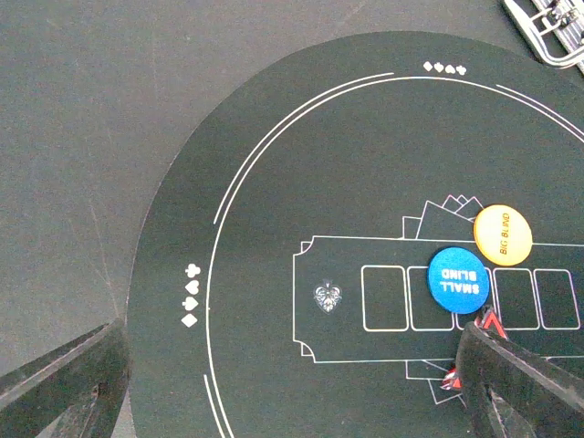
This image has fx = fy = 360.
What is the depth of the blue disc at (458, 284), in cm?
26.7
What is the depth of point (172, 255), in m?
0.241
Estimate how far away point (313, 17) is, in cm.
31.6
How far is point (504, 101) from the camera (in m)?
0.321
